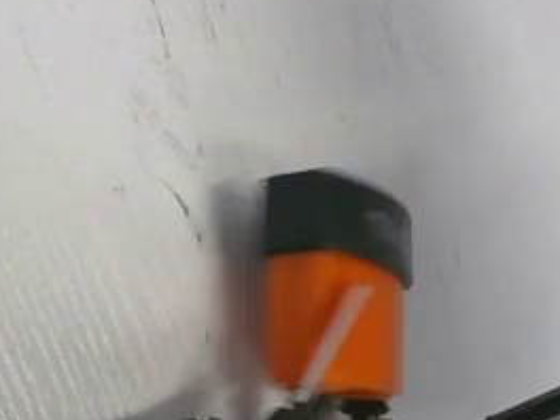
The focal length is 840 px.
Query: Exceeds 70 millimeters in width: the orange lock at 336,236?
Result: No
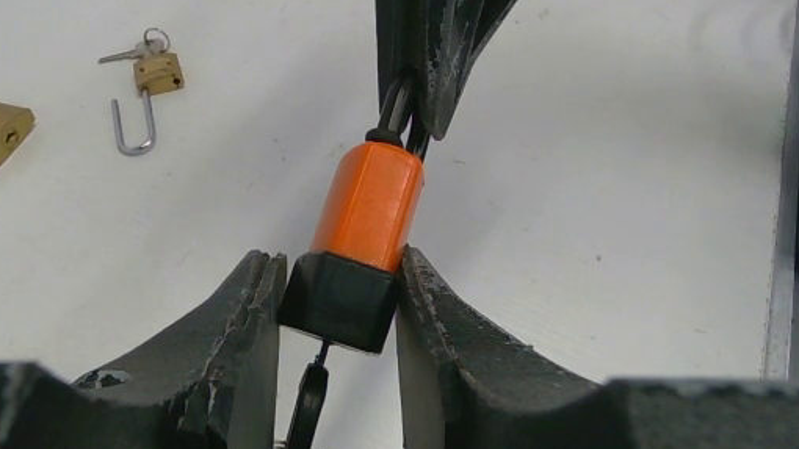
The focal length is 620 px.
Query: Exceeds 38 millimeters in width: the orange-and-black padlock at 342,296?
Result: No
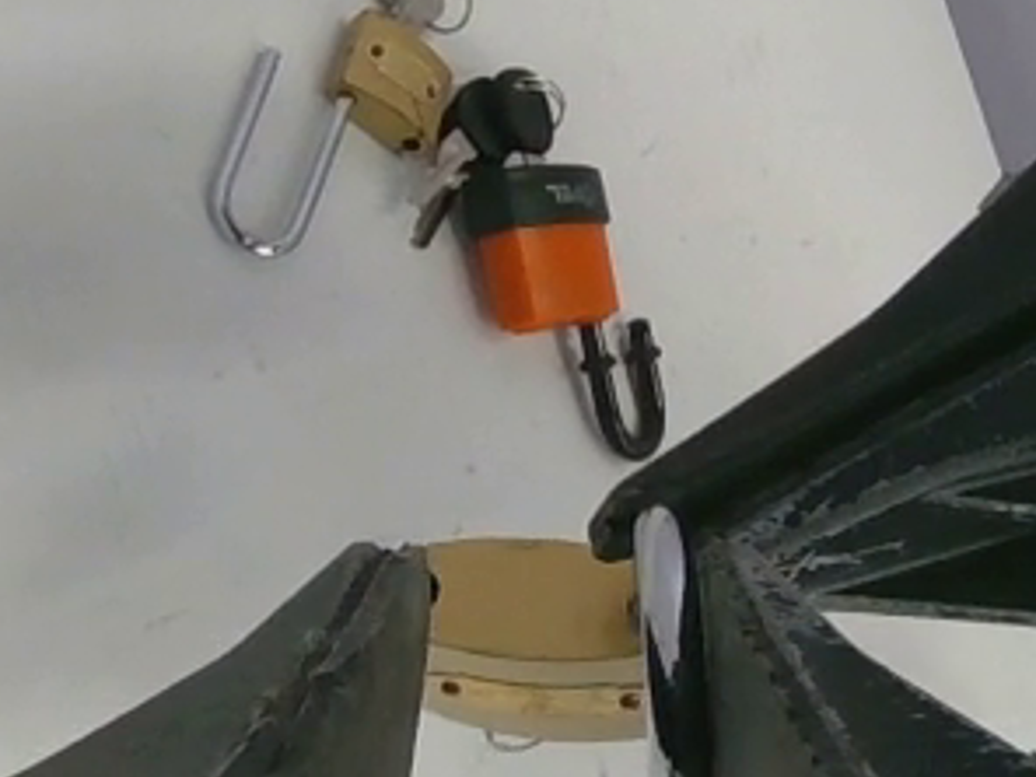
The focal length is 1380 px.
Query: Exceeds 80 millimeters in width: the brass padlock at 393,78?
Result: No
